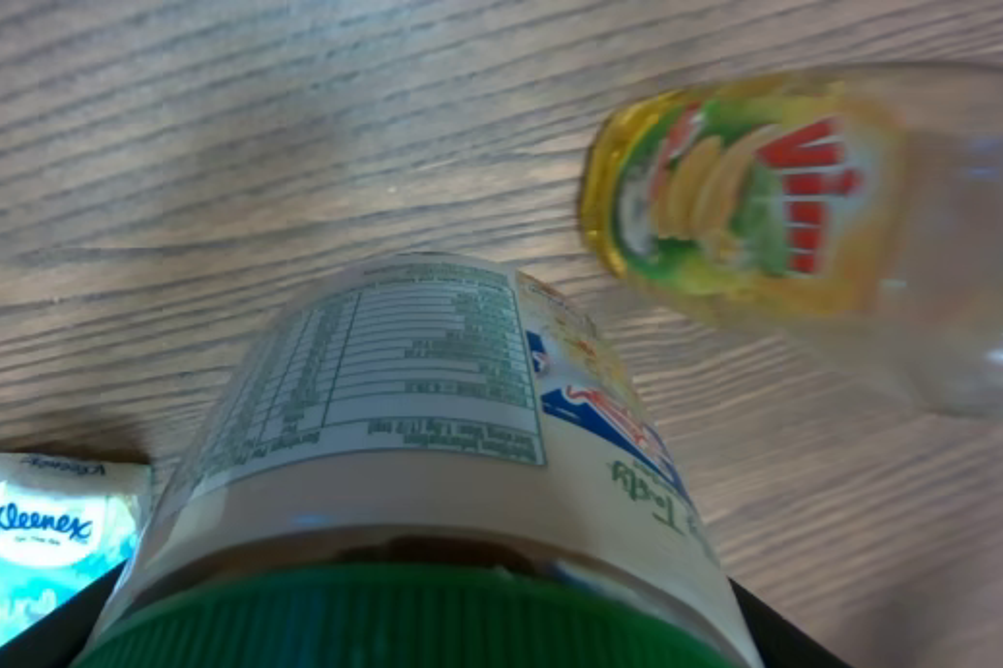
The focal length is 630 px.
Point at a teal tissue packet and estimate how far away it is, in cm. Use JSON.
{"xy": [43, 514], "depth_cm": 18.3}
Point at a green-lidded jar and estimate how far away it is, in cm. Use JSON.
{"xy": [425, 531], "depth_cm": 5.1}
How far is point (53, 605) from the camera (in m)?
0.19
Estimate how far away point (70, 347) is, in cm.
19.5
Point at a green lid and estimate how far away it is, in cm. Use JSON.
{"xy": [343, 630], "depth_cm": 4.5}
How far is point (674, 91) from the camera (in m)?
0.19
